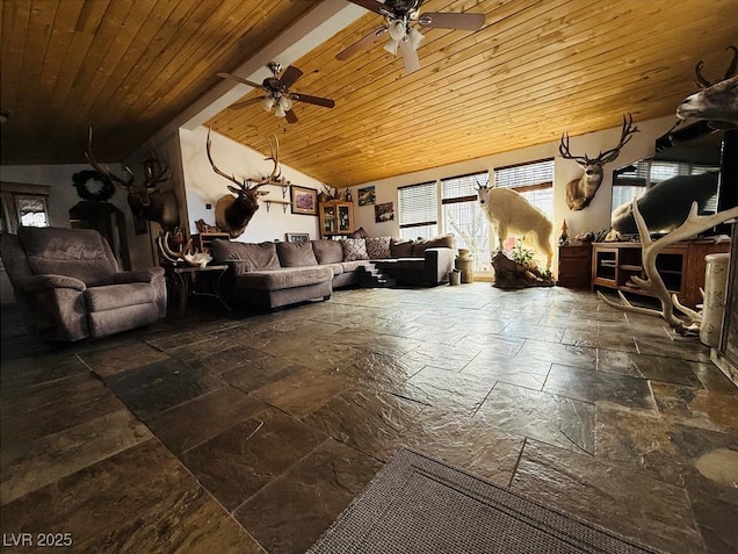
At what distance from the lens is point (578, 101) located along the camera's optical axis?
373cm

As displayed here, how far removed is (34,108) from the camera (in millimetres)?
3648

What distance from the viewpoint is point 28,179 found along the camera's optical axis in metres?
5.42

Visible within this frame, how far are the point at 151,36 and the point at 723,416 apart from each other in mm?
4765

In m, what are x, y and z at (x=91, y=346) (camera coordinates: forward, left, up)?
(2.46, 2.35, -0.59)

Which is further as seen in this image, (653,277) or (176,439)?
(653,277)

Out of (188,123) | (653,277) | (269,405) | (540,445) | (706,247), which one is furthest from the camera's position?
(188,123)

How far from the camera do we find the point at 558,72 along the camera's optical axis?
330 cm

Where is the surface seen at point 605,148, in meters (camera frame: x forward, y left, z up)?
(4.30, -3.51, 1.91)

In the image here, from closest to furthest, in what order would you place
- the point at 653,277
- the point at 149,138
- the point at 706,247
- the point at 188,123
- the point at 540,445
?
the point at 540,445 → the point at 653,277 → the point at 706,247 → the point at 188,123 → the point at 149,138

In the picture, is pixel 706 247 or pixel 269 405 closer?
pixel 269 405

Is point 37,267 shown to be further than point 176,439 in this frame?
Yes

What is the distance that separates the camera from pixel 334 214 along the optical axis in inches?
269

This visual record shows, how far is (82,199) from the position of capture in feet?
19.4

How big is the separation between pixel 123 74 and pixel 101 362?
318 cm

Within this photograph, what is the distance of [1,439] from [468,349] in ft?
7.94

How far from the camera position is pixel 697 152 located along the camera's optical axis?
8.78ft

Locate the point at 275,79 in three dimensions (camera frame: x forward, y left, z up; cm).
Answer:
(311, 100, 211)

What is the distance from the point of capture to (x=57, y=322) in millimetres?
2312

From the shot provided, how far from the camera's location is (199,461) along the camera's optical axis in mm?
1061

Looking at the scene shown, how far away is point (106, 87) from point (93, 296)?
8.82 feet

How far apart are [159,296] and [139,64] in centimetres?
247

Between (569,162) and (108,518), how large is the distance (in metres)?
6.05
